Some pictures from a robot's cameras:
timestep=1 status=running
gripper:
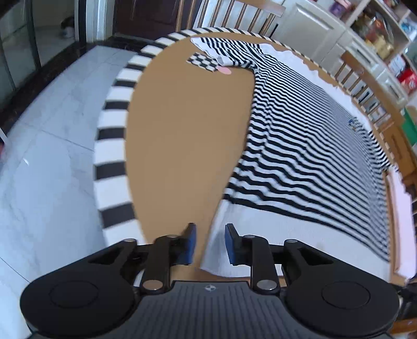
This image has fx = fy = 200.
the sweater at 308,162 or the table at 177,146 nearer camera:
The table.
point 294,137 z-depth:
0.272 m.
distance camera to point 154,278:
0.064 m.
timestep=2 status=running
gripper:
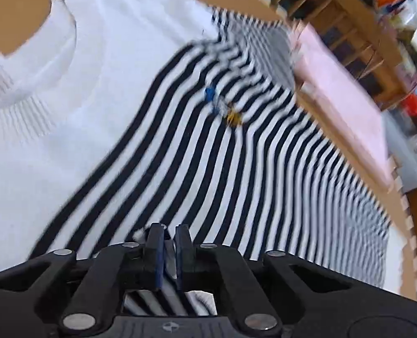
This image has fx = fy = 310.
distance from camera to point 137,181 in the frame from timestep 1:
0.179 m.
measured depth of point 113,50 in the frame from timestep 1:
1.303 m.
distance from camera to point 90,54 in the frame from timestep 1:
1.214 m.
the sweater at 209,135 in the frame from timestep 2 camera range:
0.259 m.
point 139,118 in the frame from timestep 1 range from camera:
0.207 m.
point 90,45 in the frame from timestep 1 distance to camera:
1.241 m.
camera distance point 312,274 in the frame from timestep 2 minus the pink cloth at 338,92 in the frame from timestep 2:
-0.390 m.
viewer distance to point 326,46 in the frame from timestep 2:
0.822 m.
